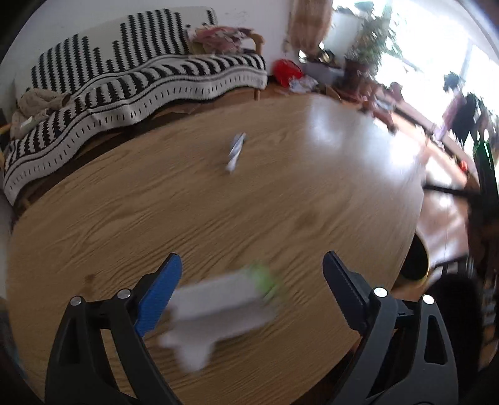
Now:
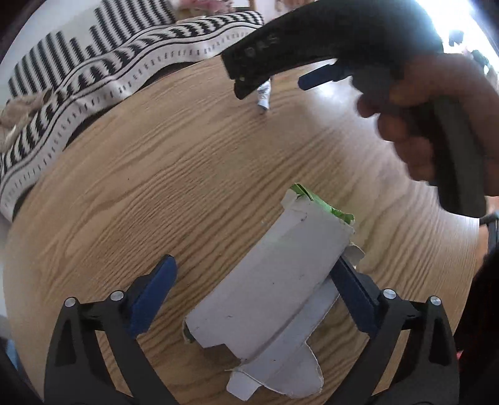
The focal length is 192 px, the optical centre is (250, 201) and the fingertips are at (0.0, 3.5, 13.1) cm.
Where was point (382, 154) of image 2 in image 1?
[302, 208]
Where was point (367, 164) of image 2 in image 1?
[286, 215]
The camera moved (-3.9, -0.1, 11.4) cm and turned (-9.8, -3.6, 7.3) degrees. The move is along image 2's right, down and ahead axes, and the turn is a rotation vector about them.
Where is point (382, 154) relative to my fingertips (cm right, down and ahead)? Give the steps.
Match in image 1: (302, 208)
Lens distortion: too large to triangulate
Estimated depth: about 16.6 cm
Right of the camera: about 14.3 cm
Down from the camera: about -5.1 cm
Offset = (right, down, depth) - fingertips = (14.3, -5.1, 16.6) - (0.0, 3.5, 13.1) = (14.3, -8.6, 3.5) cm
Would closing now pinch that exact spot? no
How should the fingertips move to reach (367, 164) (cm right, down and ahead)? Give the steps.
Match in image 1: (286, 215)
Lens distortion: too large to triangulate
Estimated depth: about 15.9 cm
Right of the camera: about 11.4 cm
Down from the camera: about -3.6 cm
Offset = (right, down, depth) - fingertips = (11.4, -3.6, 15.9) - (0.0, 3.5, 13.1) = (11.4, -7.1, 2.8) cm
Would closing now pinch that exact spot? no
